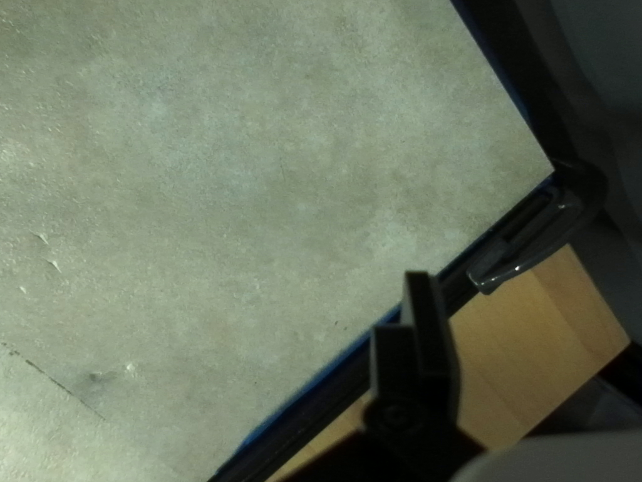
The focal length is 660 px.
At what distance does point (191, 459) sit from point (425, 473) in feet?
1.154

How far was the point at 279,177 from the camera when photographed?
37.7 centimetres

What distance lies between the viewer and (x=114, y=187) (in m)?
0.355

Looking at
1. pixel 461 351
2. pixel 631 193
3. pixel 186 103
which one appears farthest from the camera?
pixel 631 193

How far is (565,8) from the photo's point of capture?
0.427 metres

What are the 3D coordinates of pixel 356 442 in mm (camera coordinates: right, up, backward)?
(6, -33, -107)

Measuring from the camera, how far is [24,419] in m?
0.380

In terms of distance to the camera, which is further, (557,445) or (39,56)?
(39,56)

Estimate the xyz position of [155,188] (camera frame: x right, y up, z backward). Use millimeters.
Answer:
(-88, 28, -361)

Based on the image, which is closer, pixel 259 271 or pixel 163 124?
pixel 163 124

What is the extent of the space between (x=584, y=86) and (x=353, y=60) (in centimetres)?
19.2

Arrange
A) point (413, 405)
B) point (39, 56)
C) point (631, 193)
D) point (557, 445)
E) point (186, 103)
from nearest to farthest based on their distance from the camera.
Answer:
point (557, 445)
point (413, 405)
point (39, 56)
point (186, 103)
point (631, 193)

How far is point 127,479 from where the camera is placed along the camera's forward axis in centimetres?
40.9

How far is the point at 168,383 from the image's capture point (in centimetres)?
39.6

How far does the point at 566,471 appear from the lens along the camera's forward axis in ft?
0.242

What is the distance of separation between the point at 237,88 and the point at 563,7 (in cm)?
22.0

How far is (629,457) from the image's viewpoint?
0.247 ft

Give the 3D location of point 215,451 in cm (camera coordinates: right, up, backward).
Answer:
(-6.7, -13.4, -41.8)

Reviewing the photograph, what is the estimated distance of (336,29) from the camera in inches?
14.21

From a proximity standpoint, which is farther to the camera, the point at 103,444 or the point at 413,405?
the point at 103,444

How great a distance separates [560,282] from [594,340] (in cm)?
6.0

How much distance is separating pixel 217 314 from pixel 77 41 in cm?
16.2

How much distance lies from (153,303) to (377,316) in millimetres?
138
